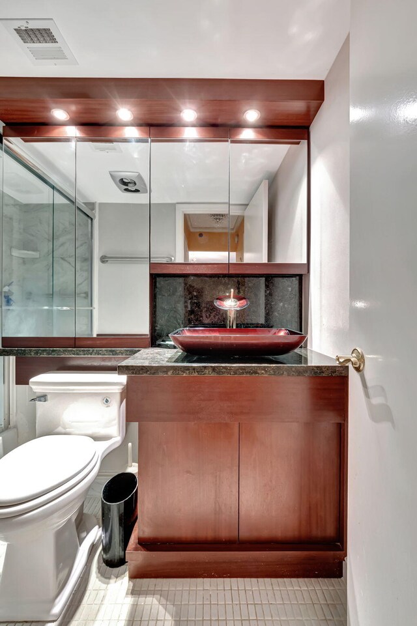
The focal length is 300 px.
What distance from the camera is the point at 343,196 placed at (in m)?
1.32

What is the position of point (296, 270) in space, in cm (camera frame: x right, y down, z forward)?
(52, -25, 176)

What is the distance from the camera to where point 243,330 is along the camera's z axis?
1.74 m

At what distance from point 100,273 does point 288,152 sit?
1.34 meters

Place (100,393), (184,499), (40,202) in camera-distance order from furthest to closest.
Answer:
(40,202)
(100,393)
(184,499)

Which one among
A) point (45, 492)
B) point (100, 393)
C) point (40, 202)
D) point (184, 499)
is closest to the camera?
point (45, 492)

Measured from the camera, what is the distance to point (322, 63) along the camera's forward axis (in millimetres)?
1422

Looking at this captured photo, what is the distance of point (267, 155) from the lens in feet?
5.80

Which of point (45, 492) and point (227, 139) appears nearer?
point (45, 492)

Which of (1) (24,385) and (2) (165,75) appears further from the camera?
(1) (24,385)

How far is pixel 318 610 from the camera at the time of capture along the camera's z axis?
1188 millimetres

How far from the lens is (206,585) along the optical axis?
1290 millimetres

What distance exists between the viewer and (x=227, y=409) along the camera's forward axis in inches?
47.1

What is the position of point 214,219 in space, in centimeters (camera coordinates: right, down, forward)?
(4, -56, 179)

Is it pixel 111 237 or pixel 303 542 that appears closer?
pixel 303 542

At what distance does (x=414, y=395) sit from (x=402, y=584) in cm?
43

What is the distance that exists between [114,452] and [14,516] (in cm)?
100

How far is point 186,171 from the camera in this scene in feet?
5.88

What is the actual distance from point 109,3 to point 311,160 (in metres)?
1.16

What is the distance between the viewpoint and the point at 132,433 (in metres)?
2.04

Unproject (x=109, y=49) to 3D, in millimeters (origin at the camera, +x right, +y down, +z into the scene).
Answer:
(-448, -1195, 1363)

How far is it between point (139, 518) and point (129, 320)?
1023 mm

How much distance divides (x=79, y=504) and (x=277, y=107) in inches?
83.4
